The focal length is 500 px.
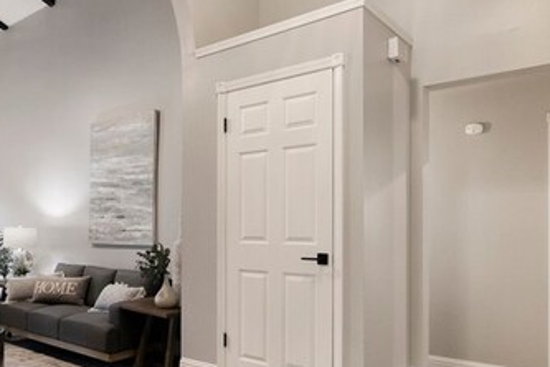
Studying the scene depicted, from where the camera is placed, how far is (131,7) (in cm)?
607

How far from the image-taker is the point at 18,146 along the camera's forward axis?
7.43 metres

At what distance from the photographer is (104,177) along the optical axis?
239 inches

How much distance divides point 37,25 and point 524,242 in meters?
6.95

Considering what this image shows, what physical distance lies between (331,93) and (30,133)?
569 centimetres

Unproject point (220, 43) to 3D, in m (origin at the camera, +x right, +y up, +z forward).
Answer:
(-0.43, 1.03, 3.81)

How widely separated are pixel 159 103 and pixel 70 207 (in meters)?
2.11

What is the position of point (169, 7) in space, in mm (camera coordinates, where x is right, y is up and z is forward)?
(-1214, 1956, 5707)

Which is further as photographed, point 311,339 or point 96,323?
point 96,323

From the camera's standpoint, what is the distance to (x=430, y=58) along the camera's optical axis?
3793 millimetres

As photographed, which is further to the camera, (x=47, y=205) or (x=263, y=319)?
(x=47, y=205)

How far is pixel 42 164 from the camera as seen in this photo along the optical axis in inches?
277

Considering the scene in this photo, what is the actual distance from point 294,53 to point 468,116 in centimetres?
172

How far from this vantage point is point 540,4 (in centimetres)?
343

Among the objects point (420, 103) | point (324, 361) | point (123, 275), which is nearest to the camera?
point (324, 361)

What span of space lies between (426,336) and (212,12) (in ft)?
9.89

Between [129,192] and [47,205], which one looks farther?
[47,205]

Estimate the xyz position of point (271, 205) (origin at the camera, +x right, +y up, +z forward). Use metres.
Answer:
(-0.04, -0.16, 3.44)

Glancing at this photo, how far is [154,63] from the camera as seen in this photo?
5.79m

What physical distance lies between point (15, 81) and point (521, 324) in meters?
7.46

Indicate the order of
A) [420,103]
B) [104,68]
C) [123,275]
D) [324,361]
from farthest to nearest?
[104,68], [123,275], [420,103], [324,361]

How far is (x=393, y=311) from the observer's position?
3.49m

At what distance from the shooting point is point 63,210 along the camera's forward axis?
6.64 m
